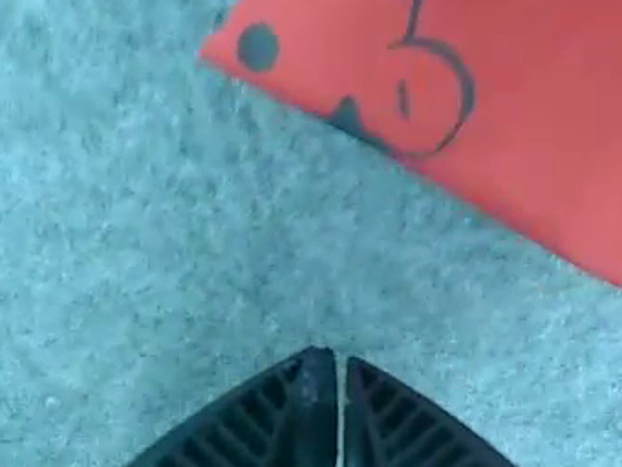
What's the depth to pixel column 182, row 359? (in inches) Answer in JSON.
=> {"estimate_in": 10.0}
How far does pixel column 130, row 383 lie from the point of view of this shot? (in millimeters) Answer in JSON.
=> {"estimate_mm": 255}
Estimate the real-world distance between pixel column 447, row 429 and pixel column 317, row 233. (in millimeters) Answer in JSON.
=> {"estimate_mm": 135}
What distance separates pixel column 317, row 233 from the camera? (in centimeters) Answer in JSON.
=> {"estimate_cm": 24.2}
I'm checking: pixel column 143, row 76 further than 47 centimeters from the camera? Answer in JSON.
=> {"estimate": false}
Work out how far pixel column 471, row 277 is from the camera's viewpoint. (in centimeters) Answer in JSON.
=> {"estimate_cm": 24.5}
